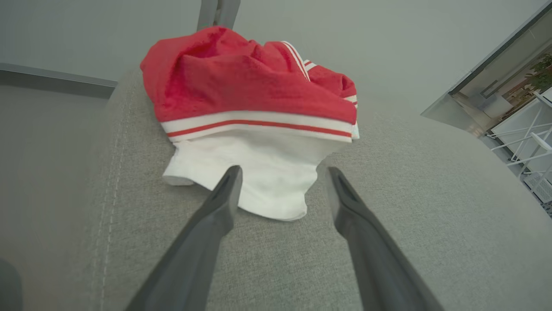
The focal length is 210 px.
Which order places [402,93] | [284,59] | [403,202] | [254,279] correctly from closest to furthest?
[254,279]
[284,59]
[403,202]
[402,93]

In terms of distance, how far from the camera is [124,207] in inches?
5.76

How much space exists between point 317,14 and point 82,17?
0.541 m

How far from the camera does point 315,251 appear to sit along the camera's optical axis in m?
0.154

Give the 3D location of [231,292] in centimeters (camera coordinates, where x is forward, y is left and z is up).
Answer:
(12.5, 2.7, -7.3)

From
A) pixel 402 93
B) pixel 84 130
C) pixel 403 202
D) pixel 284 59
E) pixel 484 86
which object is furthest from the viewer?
pixel 484 86

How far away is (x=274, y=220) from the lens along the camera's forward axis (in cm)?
16.2

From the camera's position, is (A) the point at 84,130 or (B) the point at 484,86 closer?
(A) the point at 84,130

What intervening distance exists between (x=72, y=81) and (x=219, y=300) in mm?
745

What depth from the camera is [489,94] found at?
2962 mm

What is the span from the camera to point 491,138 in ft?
7.971

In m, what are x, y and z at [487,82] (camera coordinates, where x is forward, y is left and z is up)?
(2.912, -3.095, 1.308)

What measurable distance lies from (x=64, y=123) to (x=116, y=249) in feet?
1.991

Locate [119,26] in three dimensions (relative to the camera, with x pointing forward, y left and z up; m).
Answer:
(0.453, 0.354, 0.328)

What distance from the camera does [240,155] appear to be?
0.178 metres

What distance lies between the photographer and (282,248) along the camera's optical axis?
149 mm

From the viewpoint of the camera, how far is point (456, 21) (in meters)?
0.623

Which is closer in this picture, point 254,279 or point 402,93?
point 254,279

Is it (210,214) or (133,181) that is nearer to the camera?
(210,214)

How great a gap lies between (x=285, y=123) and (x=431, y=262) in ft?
0.621

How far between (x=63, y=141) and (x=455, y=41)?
1.201m

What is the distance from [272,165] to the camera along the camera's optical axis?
181 mm

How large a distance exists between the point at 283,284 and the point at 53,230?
0.496m
